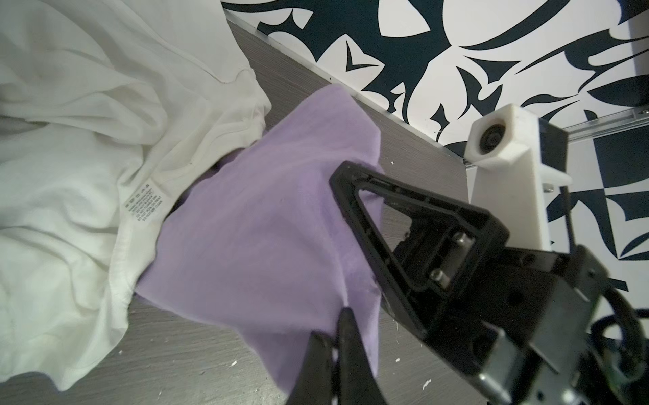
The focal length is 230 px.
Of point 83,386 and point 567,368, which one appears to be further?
point 83,386

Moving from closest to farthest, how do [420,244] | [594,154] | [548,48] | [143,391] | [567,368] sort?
[567,368]
[420,244]
[143,391]
[548,48]
[594,154]

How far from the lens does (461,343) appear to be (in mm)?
90

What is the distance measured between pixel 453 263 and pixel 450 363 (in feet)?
0.13

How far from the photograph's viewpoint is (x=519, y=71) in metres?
0.46

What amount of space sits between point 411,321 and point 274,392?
304 millimetres

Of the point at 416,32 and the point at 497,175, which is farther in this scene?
the point at 416,32

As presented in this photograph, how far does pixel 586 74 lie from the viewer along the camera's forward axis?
46.1cm

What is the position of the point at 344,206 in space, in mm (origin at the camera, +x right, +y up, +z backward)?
(6, -6, -116)

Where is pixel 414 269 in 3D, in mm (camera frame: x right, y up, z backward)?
(43, -37, -120)

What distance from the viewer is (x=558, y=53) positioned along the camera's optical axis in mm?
422

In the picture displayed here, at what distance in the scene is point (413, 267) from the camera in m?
0.12

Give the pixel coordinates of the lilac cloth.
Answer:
(253, 228)

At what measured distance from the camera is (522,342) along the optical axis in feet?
0.27

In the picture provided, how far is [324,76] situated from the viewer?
47.2cm

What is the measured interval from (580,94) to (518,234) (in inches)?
25.37

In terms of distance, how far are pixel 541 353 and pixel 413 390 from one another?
50.4 cm

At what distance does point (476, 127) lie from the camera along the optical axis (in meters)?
0.16
